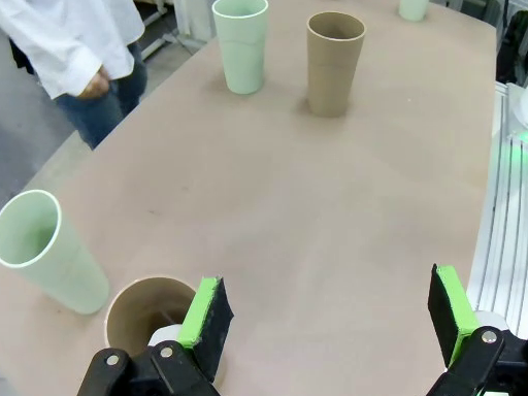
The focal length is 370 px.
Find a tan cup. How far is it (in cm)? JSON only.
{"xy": [334, 70], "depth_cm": 53.9}
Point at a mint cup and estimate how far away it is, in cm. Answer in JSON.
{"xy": [242, 72], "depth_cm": 61.4}
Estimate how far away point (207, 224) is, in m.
0.489
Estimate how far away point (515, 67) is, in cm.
206.9
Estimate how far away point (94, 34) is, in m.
0.646
